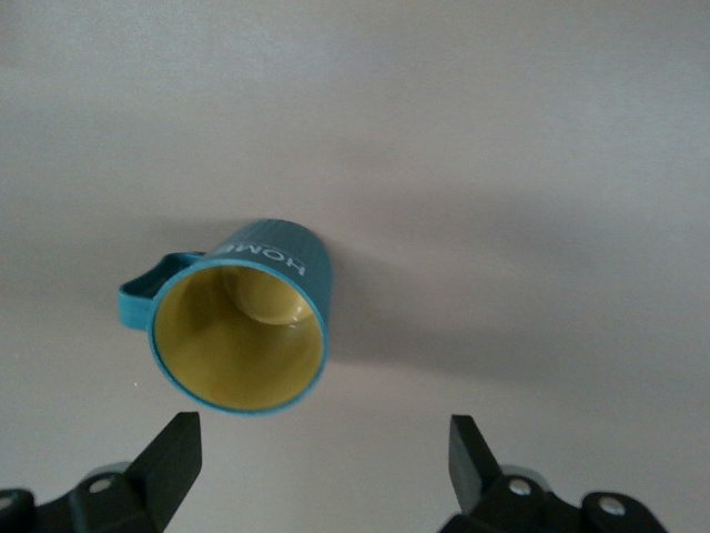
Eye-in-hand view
Query: Am I right that the spot at pixel column 611, row 424 is closer to the camera than the spot at pixel column 688, row 205, or not? Write 1 for yes and 0 for no.
Result: 0
Query: Give me the range from the camera to the spot at pixel column 662, row 231. Round it.
Result: 0.28 m
Query: Give the depth of the spot at pixel column 357, row 395 relative to the camera. Round it.
Result: 0.32 m
Query: Is the separation between the spot at pixel column 80, row 71 and the camera under 0.1 m? Write 1 for yes and 0 for no.
Result: 0
Query: In this image, is the spot at pixel column 87, row 193 over 0.2 m away from the camera? Write 1 for yes and 0 for no.
Result: 1
Query: distance camera the spot at pixel column 527, row 269
Round it.
Result: 0.29 m
